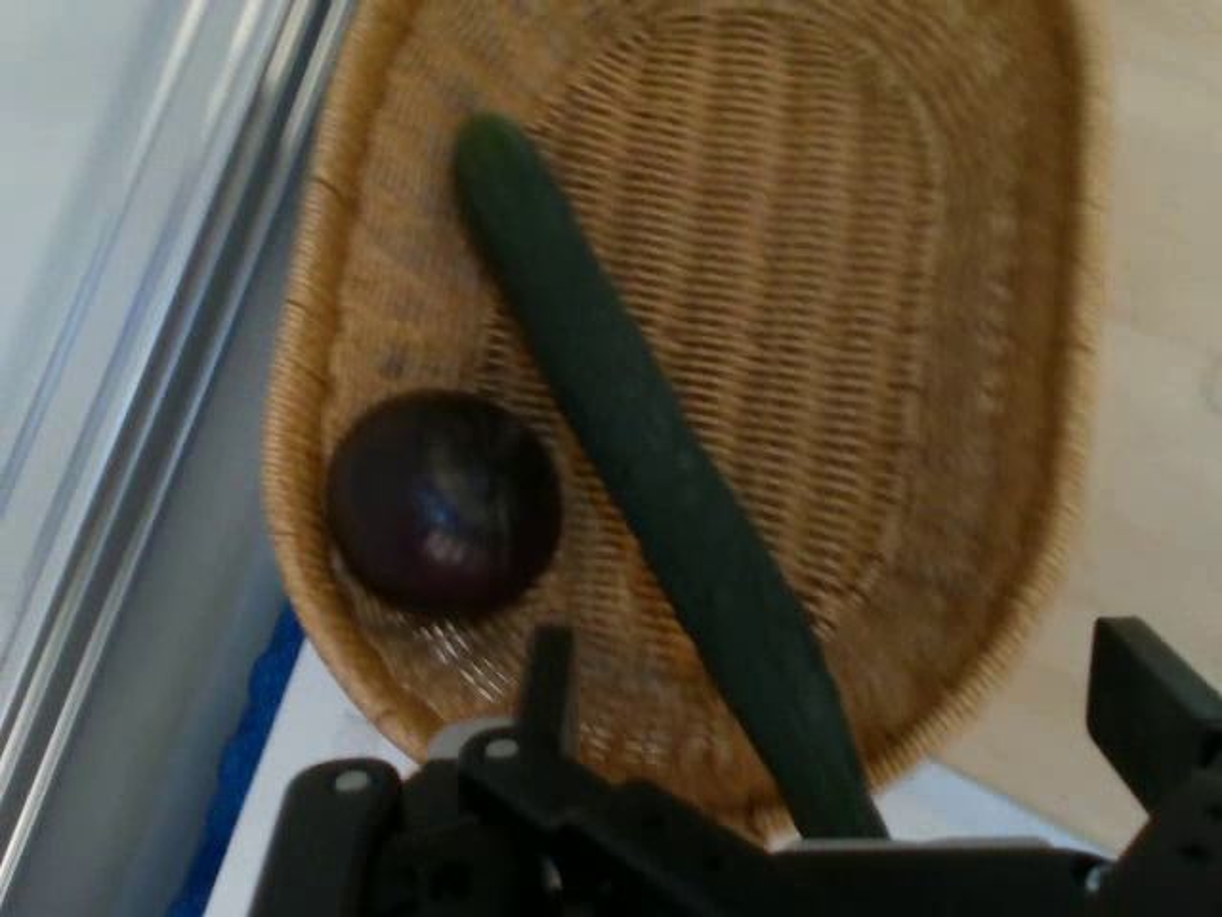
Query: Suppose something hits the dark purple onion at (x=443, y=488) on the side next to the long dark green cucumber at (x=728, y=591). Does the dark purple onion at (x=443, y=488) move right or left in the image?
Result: Left
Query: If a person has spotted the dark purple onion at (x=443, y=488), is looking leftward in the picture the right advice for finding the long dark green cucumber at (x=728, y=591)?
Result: No
